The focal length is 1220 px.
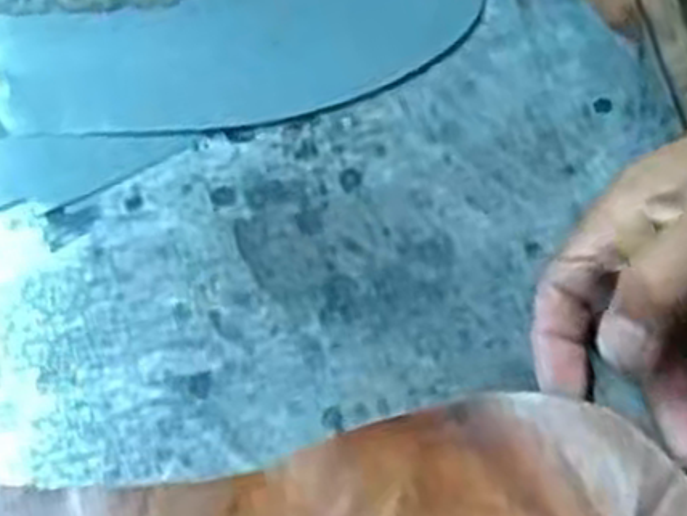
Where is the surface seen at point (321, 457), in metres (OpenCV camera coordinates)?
(-0.008, 0.069, 0.421)

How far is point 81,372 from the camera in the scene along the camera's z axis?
1.437 ft

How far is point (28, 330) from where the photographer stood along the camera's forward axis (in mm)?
446

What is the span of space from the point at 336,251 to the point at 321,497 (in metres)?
0.11

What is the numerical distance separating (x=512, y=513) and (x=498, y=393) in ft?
0.15

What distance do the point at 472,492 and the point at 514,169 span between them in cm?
14.5

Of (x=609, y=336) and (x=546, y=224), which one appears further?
(x=546, y=224)

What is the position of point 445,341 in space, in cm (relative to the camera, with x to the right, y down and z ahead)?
(3.7, 3.1, 45.5)

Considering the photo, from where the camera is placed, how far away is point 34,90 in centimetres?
51.4

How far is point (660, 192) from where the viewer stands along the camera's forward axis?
41.5cm

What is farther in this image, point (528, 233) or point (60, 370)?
point (528, 233)

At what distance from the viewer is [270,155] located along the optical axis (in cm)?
50.2

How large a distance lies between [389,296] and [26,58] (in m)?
0.19

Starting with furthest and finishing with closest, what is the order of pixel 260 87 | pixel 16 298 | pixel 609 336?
pixel 260 87
pixel 16 298
pixel 609 336

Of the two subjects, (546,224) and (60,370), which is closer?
(60,370)

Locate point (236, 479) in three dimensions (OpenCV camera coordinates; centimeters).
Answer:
(-3.6, 7.6, 41.5)

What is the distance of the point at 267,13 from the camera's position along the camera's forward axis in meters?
0.55

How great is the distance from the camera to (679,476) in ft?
1.37

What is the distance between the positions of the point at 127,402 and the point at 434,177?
0.514 feet

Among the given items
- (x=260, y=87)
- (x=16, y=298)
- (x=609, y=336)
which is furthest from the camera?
(x=260, y=87)

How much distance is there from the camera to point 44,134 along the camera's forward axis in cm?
50.1

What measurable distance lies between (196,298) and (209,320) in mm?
11

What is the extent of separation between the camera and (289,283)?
0.47 metres
